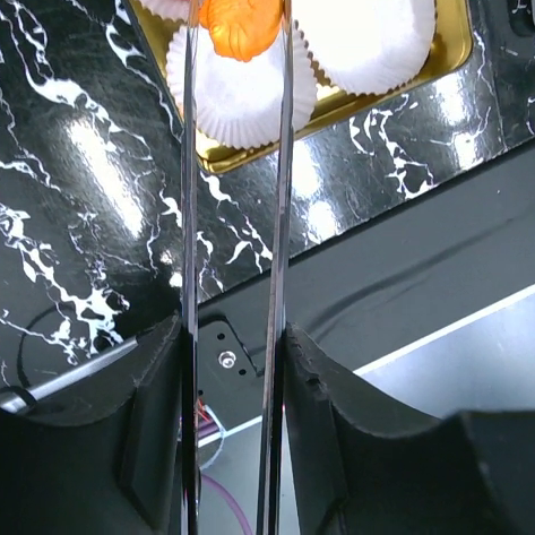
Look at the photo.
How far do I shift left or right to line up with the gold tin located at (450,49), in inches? right by 5 inches
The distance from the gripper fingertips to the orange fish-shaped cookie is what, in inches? 4 inches
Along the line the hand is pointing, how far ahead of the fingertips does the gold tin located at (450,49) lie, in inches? 8 inches
